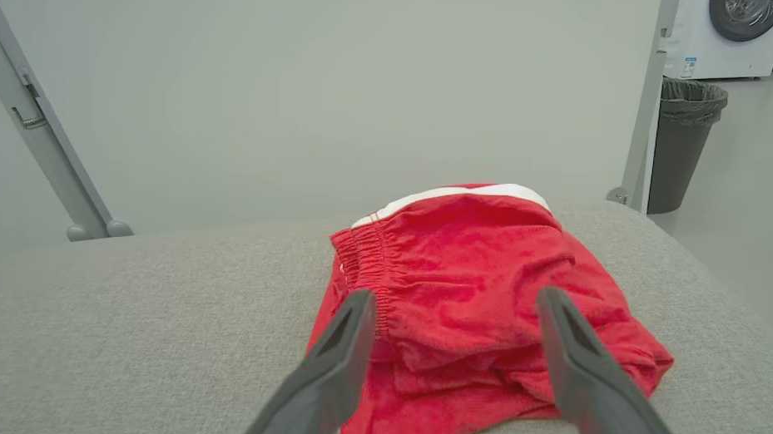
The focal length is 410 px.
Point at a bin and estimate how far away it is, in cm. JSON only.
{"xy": [682, 149], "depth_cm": 96.7}
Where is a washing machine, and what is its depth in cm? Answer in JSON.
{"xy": [740, 17], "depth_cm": 194.1}
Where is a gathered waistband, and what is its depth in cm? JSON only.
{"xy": [362, 257], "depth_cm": 22.1}
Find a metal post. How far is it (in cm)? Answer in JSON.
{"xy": [26, 113], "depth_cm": 59.0}
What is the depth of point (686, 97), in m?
1.029
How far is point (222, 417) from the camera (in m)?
0.224
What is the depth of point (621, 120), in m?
0.655
